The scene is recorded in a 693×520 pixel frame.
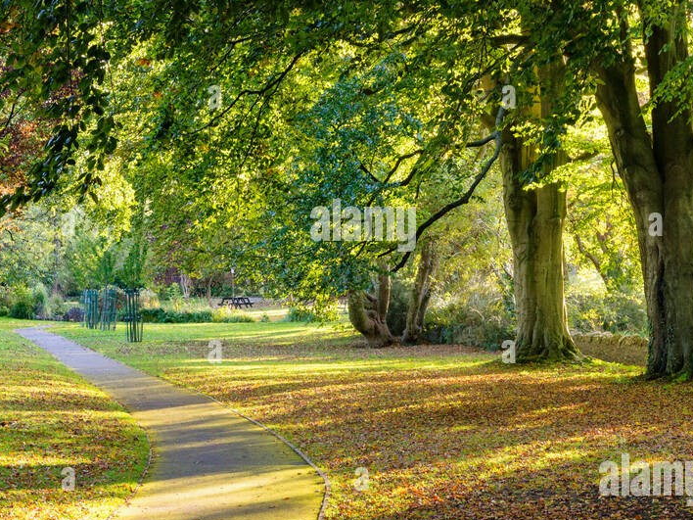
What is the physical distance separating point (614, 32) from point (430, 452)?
6.16 m

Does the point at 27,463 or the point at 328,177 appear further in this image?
the point at 328,177

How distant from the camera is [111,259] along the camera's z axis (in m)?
45.8

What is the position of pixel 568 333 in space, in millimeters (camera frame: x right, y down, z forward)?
(5880, 1948, 23150)

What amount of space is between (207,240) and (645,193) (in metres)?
13.7

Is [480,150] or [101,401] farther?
[480,150]

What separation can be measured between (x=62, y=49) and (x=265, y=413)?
12342 mm

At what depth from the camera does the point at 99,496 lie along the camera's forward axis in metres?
9.91

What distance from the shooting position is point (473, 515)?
8.88 metres

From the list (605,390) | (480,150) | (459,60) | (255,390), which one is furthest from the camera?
(480,150)

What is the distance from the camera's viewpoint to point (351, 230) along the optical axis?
15352 mm

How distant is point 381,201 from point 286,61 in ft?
9.89

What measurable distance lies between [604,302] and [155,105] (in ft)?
63.7

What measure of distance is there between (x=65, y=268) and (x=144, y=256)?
2433 centimetres

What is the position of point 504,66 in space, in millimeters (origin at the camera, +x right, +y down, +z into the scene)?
(1879, -2300, 10425)

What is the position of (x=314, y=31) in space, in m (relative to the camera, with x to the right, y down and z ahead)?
(-0.34, -2.44, 9.45)

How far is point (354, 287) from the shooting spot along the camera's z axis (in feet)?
51.1

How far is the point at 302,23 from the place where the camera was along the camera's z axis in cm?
925

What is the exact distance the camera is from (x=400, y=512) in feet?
29.9

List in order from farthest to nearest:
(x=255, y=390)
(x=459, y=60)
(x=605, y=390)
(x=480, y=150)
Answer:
(x=480, y=150) > (x=255, y=390) > (x=605, y=390) > (x=459, y=60)

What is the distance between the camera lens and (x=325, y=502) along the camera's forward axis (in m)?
9.62

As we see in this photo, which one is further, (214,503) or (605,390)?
(605,390)

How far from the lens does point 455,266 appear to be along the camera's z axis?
103ft
